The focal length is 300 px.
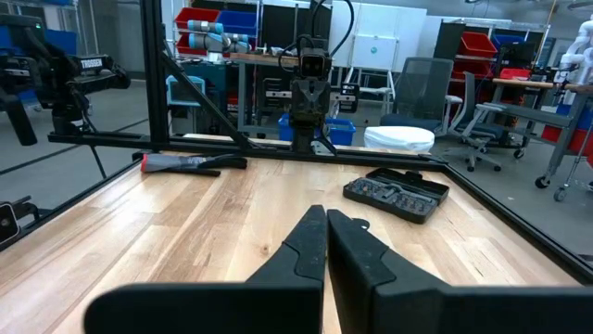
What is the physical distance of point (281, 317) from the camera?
0.118ft

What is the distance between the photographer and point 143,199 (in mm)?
502

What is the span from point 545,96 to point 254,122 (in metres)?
3.304

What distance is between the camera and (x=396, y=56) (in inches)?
185.56

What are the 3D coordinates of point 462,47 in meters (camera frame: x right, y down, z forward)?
(2.266, -1.661, 4.105)

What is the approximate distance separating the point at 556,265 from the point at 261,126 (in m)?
2.574

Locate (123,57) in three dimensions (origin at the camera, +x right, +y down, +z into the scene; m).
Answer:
(-2.884, -1.824, 4.924)

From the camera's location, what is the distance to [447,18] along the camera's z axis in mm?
4647

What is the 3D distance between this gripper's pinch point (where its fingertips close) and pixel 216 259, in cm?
30.3

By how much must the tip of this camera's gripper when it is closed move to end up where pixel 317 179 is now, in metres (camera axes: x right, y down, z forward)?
(0.031, 0.005, 0.538)

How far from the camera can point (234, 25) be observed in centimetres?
362.8

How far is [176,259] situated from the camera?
0.366m

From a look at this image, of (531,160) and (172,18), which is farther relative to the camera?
(172,18)

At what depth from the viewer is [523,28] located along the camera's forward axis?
4326mm

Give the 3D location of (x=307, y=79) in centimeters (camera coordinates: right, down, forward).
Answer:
(1.6, -16.5, 55.5)

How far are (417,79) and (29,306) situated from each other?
3.183 meters

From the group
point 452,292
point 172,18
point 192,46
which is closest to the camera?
point 452,292

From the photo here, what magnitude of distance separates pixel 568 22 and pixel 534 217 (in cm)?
389.2

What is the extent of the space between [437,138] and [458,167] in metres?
0.621

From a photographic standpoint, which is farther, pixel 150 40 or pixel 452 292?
pixel 150 40

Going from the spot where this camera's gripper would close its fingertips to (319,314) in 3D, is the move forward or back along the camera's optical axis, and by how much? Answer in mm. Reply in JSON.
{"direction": "back", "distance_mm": 73}

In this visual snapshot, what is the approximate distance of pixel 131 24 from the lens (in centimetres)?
479.3

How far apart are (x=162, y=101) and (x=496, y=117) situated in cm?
389.7

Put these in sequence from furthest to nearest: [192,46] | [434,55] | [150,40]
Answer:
[434,55] → [192,46] → [150,40]

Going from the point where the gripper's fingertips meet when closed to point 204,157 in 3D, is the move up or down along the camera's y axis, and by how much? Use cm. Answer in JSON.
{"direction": "up", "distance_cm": 4.5}

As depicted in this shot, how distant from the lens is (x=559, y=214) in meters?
2.361

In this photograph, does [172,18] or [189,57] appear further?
[172,18]
